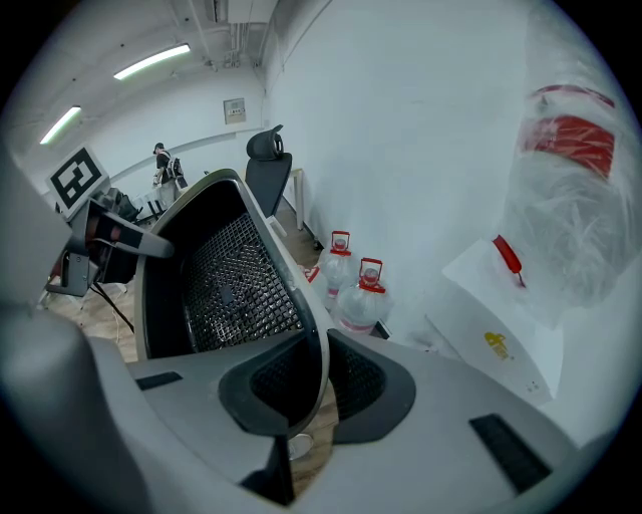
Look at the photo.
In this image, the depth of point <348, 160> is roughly 78.8 centimetres.
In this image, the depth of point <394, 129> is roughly 45.8 centimetres.
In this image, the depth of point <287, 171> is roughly 60.1 centimetres.
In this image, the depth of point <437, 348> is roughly 23.4 centimetres.
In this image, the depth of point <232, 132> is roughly 247.0 centimetres.
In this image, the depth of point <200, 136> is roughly 222.9 centimetres.
